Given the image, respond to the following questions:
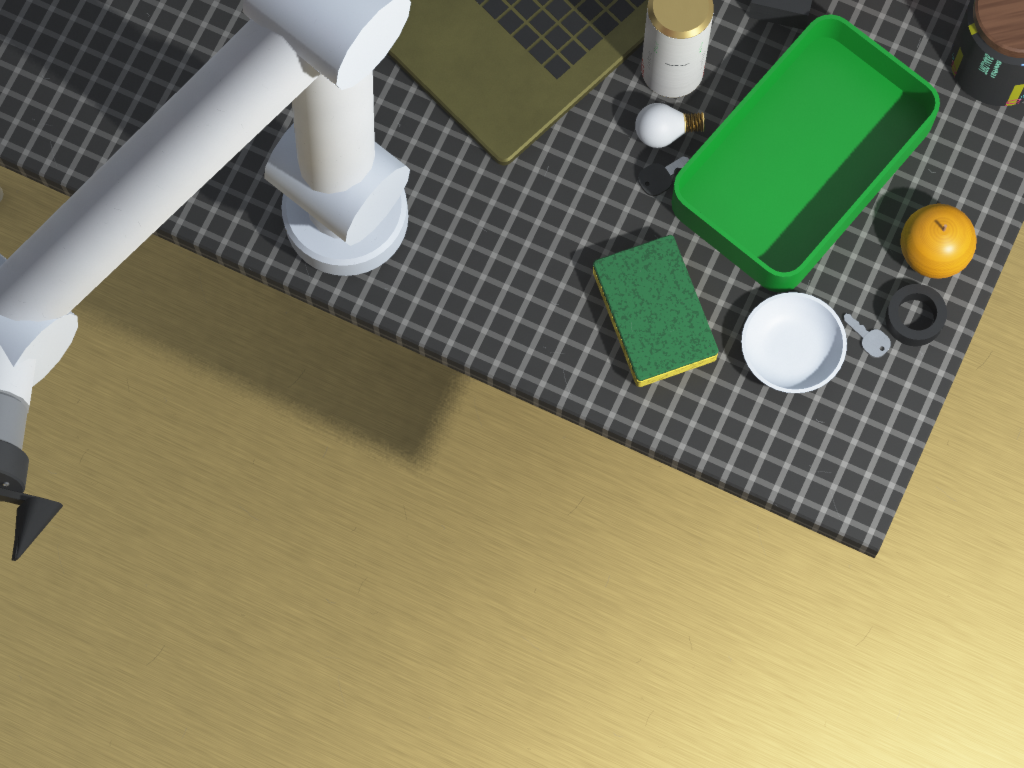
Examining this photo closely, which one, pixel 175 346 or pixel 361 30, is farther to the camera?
pixel 175 346

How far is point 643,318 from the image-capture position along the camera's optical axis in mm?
2076

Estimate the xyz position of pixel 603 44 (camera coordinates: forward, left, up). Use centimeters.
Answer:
(215.5, -7.8, 28.8)

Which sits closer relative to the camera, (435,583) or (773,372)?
(773,372)

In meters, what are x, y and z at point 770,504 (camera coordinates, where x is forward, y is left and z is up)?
(2.063, -0.210, -0.098)

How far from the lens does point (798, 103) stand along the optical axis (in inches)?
84.57

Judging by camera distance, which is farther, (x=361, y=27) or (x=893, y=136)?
(x=893, y=136)

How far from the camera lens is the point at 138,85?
7.092 ft

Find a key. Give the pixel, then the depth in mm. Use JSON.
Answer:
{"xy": [869, 338], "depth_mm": 2092}

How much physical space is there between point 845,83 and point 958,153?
11.2 centimetres

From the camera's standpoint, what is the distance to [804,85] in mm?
2152

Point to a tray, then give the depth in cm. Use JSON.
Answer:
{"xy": [804, 153], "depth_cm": 213.6}

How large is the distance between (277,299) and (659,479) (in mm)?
497

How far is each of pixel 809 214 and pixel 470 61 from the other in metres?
0.314

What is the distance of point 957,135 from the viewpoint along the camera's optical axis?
7.028 feet

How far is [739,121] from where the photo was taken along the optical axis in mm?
2138

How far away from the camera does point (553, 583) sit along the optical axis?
2.895 metres

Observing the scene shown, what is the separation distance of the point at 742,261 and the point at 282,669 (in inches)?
39.15

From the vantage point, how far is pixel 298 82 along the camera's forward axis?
176.7 cm
